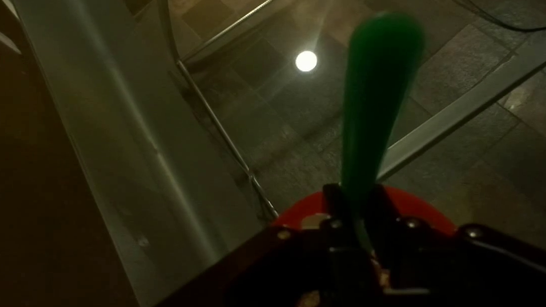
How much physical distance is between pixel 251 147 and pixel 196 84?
32.6 centimetres

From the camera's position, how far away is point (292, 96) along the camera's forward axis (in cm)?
117.6

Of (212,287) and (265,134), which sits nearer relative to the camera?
(212,287)

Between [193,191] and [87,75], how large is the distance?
0.171 meters

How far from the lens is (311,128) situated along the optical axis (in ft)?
3.669

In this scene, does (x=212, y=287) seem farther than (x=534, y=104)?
No

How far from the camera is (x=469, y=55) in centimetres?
109.1

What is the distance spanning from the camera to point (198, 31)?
1377mm

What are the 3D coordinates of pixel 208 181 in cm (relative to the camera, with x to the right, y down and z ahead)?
(-5.1, 2.2, 29.5)

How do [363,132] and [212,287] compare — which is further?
[363,132]

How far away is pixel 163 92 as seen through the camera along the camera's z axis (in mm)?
334

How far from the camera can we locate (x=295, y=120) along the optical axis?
1.141m

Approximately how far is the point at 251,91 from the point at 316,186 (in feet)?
1.297

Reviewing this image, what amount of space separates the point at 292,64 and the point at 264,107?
0.175m

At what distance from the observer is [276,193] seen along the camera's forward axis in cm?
106.3

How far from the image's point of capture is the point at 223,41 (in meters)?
1.323

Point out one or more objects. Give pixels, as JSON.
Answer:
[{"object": "spoon", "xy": [379, 83]}]

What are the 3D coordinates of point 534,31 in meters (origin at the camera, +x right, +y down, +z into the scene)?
(0.771, -0.359, 1.068)
